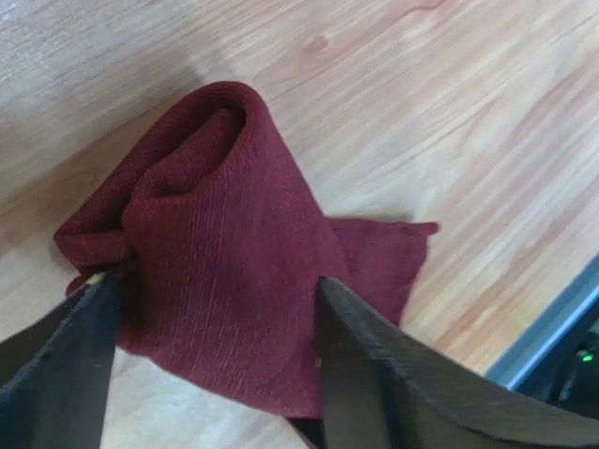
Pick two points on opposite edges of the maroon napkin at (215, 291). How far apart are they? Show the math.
True span ≈ 6.6 cm
Opposite edges: (160, 366), (302, 175)
Apparent span = sqrt((302 - 160)^2 + (366 - 175)^2) = 238 px
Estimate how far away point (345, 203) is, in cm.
23.2
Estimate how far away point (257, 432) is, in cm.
25.2
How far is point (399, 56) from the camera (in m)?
0.22
